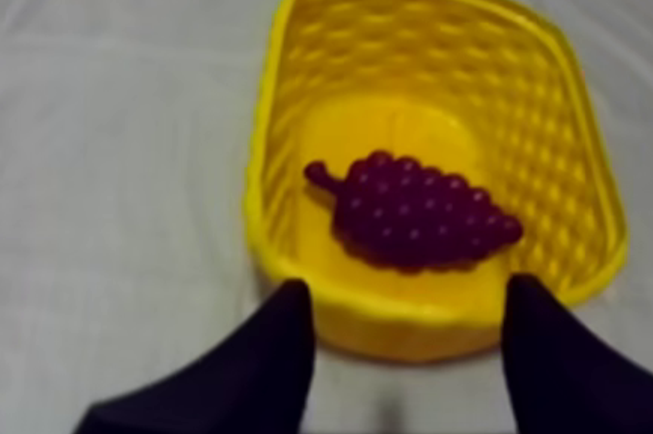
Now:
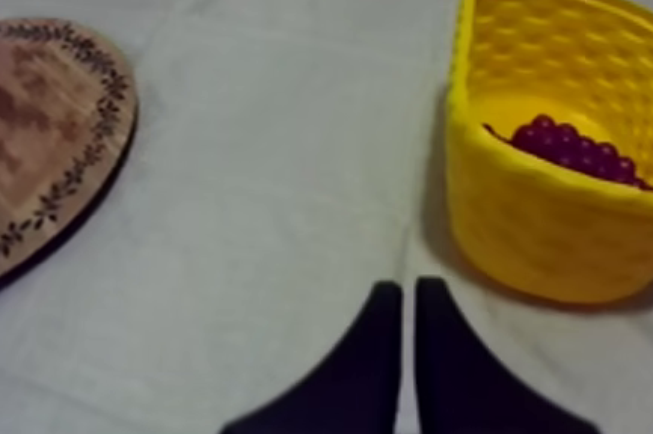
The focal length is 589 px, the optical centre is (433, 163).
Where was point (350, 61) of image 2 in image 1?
[178, 72]
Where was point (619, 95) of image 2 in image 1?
[479, 89]
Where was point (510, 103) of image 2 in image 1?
[354, 108]
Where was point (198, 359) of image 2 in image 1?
out of view
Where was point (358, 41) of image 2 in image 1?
[187, 43]
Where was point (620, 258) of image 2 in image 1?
[459, 343]
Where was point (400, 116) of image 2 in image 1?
[231, 143]
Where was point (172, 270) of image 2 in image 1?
[21, 372]
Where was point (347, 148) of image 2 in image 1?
[175, 195]
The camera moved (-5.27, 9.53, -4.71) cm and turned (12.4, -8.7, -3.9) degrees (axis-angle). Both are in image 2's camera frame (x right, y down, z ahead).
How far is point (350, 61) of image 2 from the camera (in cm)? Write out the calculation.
Same point in image 1: (178, 72)
Lens distortion: too large to triangulate
Estimated depth ≈ 46.6 cm
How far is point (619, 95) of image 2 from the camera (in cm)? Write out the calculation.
Same point in image 1: (479, 89)
Lens distortion: too large to triangulate
Estimated depth ≈ 44.7 cm
